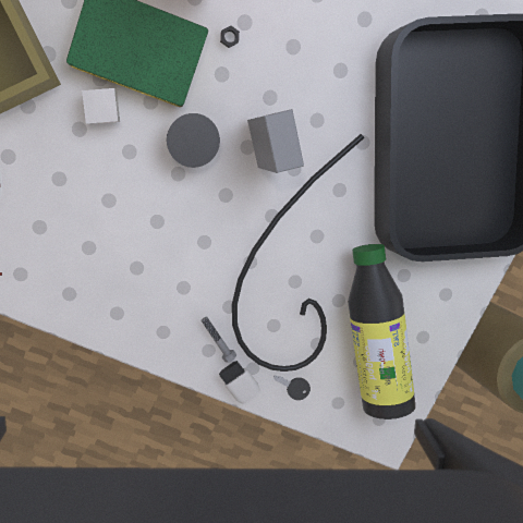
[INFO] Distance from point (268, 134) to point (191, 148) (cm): 8 cm
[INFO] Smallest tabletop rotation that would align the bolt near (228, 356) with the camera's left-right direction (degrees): 58°
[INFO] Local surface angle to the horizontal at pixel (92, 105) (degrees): 0°
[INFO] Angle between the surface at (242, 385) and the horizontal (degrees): 1°
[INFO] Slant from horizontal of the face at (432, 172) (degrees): 0°
